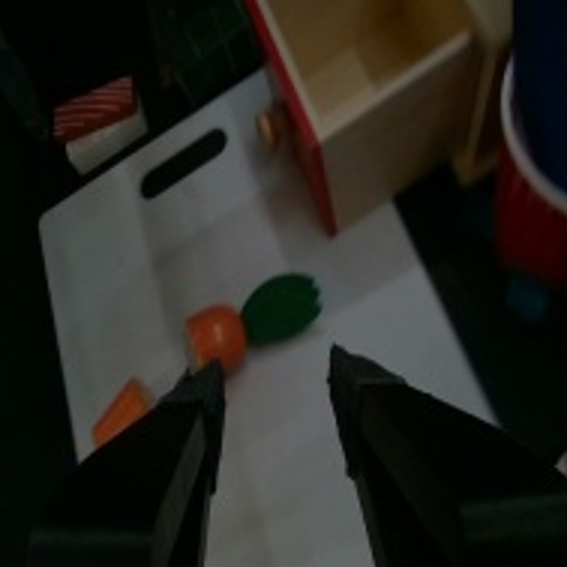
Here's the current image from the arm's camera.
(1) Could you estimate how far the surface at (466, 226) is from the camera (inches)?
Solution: 13.0 in
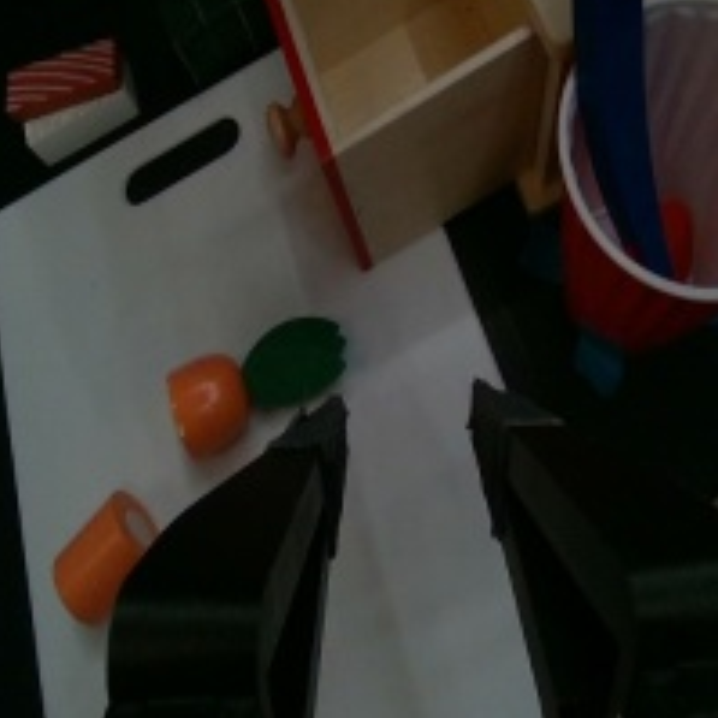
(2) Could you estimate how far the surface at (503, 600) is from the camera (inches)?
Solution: 10.4 in
